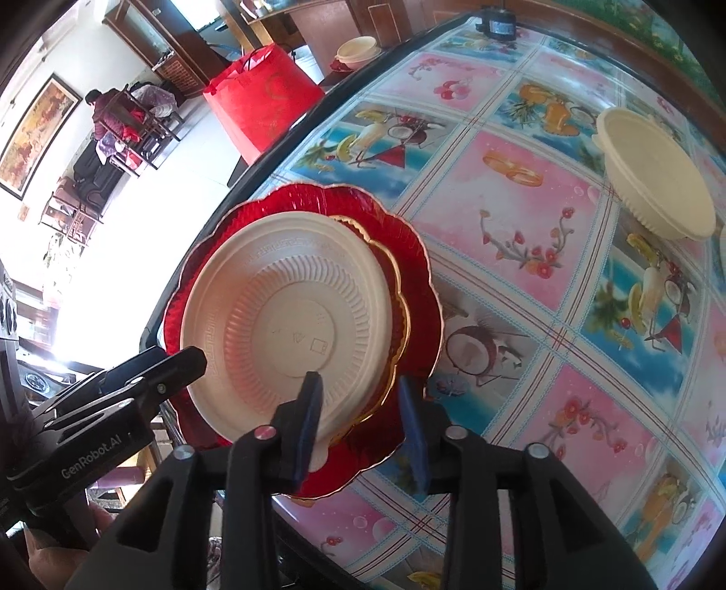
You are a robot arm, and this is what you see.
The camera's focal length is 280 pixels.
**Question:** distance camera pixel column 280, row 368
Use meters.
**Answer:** Around 0.166 m.

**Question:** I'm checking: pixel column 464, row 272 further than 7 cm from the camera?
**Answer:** yes

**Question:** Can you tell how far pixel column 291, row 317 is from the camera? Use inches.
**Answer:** Maybe 6.8 in.

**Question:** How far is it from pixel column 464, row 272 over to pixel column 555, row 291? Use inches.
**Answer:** Close to 2.6 in.

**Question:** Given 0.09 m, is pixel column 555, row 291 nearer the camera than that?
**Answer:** no

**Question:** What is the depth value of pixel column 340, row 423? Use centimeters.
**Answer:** About 12.0 cm from the camera.

